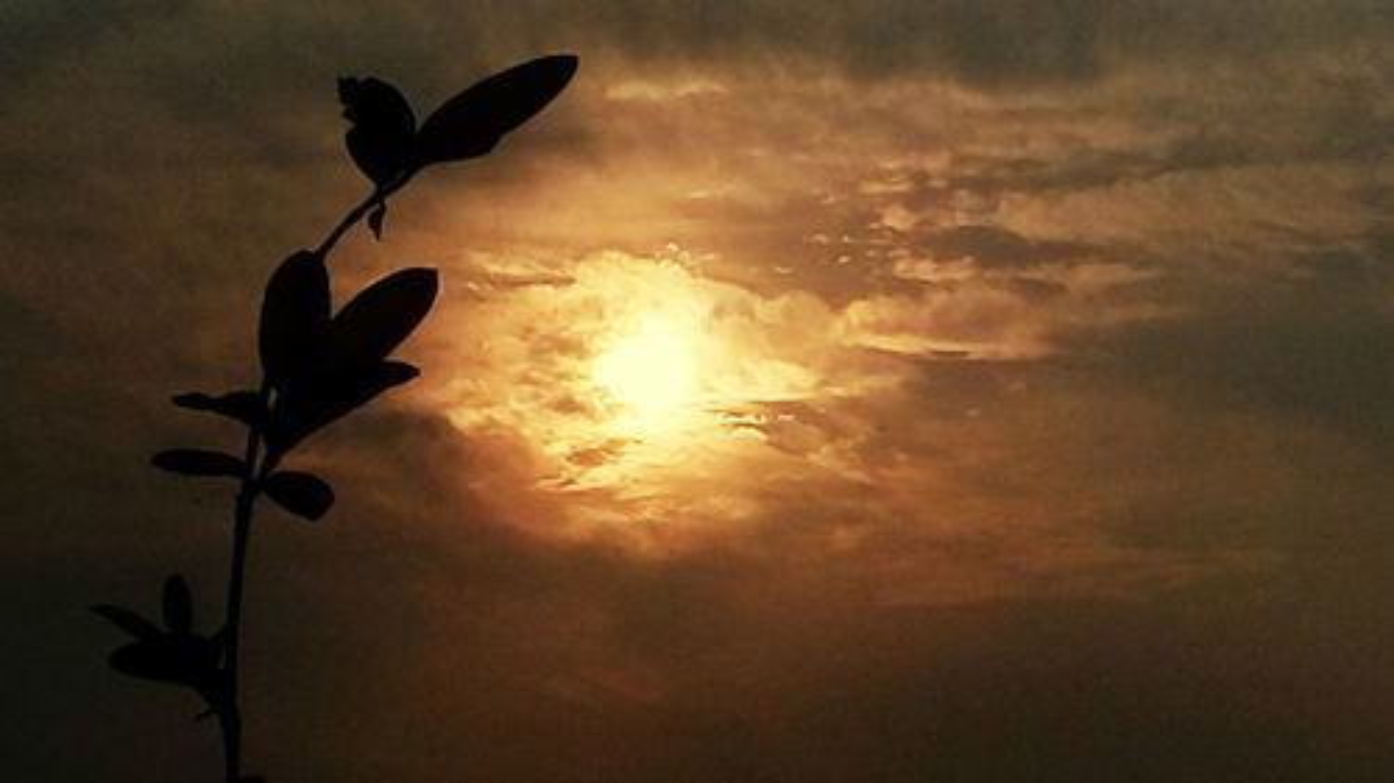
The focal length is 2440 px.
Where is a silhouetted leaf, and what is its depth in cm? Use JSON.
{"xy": [492, 110], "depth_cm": 58.2}
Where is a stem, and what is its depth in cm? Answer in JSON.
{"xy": [249, 511], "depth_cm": 59.1}
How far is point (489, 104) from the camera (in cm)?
58.2
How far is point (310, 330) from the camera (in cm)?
60.7
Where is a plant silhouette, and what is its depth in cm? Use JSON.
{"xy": [316, 369], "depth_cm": 61.0}
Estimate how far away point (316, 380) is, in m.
0.610
